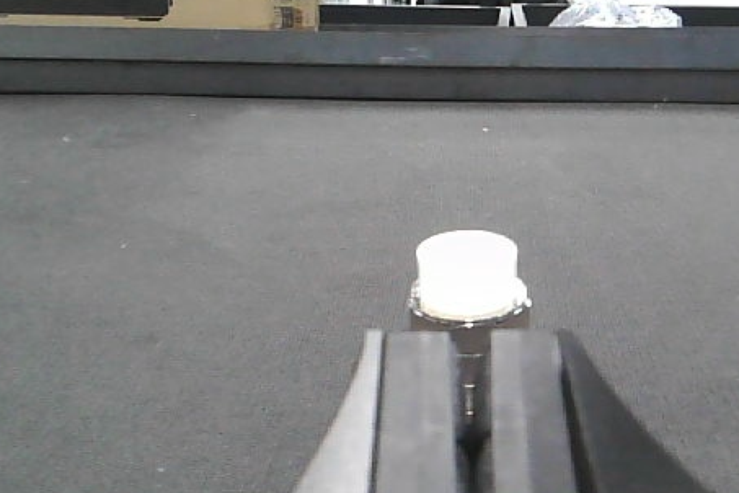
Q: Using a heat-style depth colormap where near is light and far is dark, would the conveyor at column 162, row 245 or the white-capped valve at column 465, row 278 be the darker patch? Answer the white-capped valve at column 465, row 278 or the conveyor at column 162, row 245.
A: the conveyor
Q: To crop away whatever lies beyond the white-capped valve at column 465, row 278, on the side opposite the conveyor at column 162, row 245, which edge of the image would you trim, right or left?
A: right
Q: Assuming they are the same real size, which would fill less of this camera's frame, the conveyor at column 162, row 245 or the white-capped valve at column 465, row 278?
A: the conveyor
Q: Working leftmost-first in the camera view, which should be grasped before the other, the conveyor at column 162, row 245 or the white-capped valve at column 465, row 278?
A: the conveyor
